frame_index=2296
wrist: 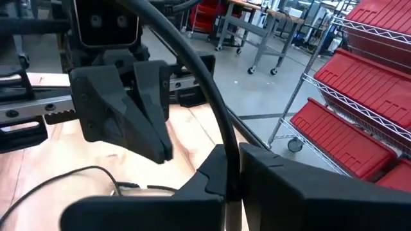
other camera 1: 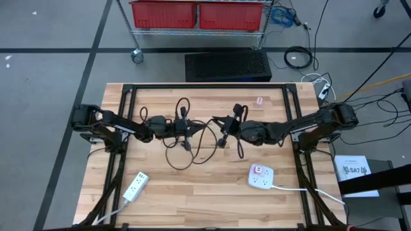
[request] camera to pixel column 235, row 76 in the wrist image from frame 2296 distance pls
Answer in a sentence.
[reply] From the lens, pixel column 235, row 76 in the wrist image from frame 2296 is about 320 centimetres away.
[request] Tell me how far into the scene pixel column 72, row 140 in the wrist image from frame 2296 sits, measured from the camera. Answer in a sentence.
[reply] Measured from the camera, pixel column 72, row 140 in the wrist image from frame 2296 is 40 centimetres away.
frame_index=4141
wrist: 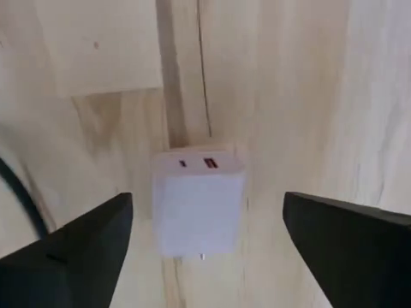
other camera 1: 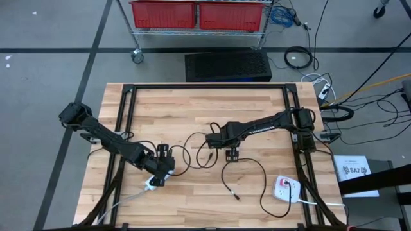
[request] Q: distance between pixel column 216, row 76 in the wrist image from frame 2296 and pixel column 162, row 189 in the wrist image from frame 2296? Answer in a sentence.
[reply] The straight-line distance between pixel column 216, row 76 in the wrist image from frame 2296 and pixel column 162, row 189 in the wrist image from frame 2296 is 274 centimetres.
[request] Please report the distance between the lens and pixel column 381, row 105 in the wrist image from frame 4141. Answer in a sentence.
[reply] Pixel column 381, row 105 in the wrist image from frame 4141 lies at roughly 16 centimetres from the camera.
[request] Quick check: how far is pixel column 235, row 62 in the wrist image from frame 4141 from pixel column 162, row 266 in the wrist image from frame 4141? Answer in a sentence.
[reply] Measured point to point, pixel column 235, row 62 in the wrist image from frame 4141 and pixel column 162, row 266 in the wrist image from frame 4141 are 13 centimetres apart.
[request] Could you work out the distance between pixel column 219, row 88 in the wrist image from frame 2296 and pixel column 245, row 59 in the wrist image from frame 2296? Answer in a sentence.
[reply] Going straight from pixel column 219, row 88 in the wrist image from frame 2296 to pixel column 245, row 59 in the wrist image from frame 2296 covers 175 centimetres.
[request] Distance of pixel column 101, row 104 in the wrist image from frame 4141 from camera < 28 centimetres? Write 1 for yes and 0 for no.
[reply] 1
